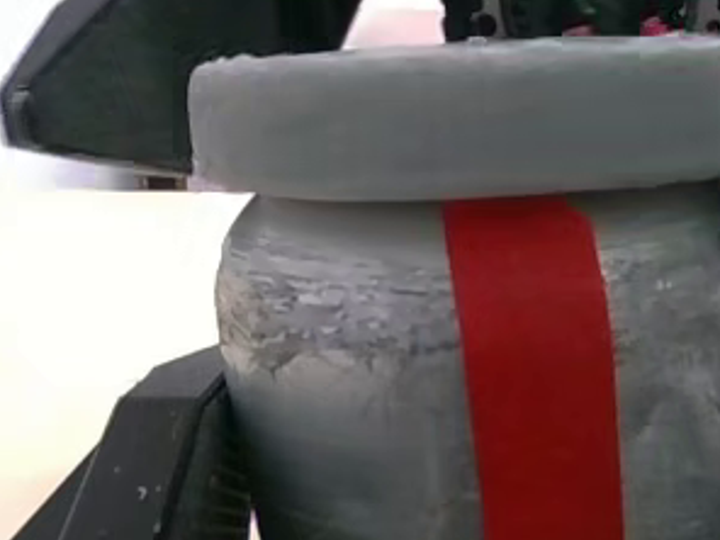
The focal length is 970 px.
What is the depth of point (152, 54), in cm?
10.2
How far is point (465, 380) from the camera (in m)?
0.067
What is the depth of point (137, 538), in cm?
6.6
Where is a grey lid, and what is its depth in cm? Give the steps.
Pixel: (473, 120)
Edges: (485, 45), (492, 196)
Apparent span = √((492 − 485)² + (196 − 45)²) = 151 px
Real span ≈ 1.0 cm
Depth = focal length × real span / apparent span = 970 × 1.0 / 151 = 6.4 cm
